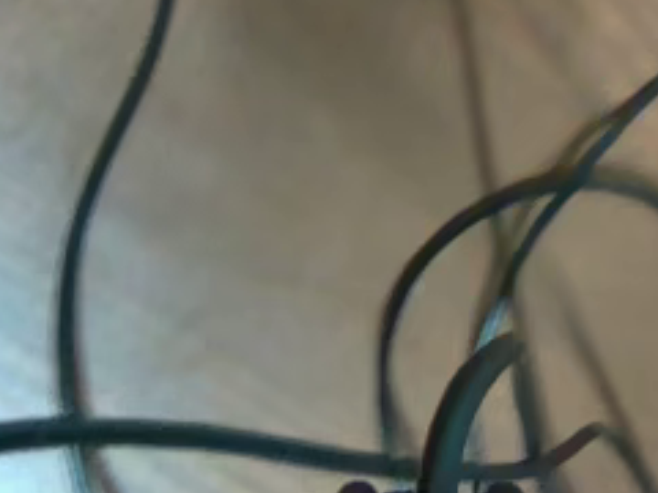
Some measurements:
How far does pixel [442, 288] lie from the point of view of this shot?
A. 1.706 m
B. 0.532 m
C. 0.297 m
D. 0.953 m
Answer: C. 0.297 m
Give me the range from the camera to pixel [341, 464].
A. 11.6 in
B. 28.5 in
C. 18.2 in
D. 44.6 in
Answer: A. 11.6 in
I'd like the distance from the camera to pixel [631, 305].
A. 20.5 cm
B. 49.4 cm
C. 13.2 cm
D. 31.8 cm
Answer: D. 31.8 cm
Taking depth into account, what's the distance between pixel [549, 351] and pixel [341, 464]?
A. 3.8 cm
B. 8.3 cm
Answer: B. 8.3 cm
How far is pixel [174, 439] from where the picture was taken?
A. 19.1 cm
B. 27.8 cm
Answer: B. 27.8 cm
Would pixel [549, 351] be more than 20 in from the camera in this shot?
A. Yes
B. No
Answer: B. No
